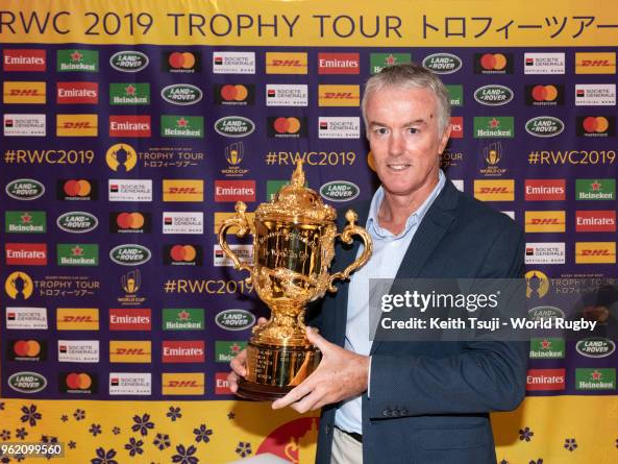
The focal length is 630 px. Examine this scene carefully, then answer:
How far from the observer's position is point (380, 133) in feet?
5.07

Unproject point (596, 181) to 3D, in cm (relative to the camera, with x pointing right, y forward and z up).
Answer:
(124, 274, 22)

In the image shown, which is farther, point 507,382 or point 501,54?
point 501,54

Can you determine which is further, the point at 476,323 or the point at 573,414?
the point at 573,414

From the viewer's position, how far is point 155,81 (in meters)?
2.72

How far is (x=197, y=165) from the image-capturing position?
8.98ft

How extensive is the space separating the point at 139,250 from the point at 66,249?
32 cm

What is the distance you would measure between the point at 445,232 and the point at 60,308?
192 cm

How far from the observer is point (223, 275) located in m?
2.75

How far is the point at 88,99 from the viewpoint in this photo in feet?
8.96

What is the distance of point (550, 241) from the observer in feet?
9.01

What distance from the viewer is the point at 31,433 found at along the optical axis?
2.76 meters

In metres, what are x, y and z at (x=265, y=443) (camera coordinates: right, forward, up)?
(-0.19, 2.76, -0.92)

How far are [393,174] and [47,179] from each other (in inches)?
71.1

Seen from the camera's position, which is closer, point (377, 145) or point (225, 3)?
point (377, 145)

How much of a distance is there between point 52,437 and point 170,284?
0.84 metres

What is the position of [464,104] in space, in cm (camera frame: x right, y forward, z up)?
(67, 273, 55)

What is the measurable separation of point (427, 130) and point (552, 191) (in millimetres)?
1436

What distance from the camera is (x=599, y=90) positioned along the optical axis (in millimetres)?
2735

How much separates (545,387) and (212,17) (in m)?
2.14

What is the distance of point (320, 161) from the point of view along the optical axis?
2738 mm
